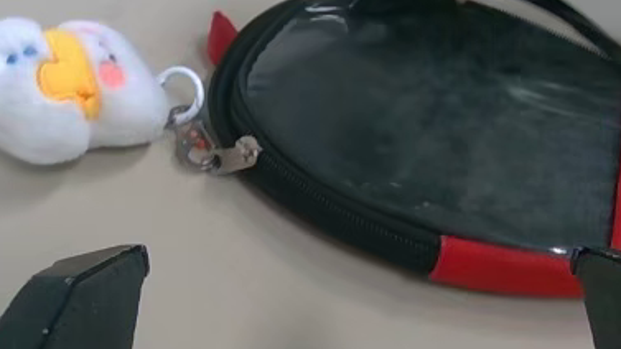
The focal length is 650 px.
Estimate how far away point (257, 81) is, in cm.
24.3
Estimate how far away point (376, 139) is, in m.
0.230
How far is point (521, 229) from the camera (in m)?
0.202
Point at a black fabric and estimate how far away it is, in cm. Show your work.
Location: (471, 125)
Edge pixels: (257, 56), (618, 167)
Size in pixels = sqrt((618 - 257)^2 + (167 - 56)^2) = 378 px
Real size: about 13.9 cm
Depth = focal length * real size / size in pixels = 650 * 13.9 / 378 = 23.9 cm
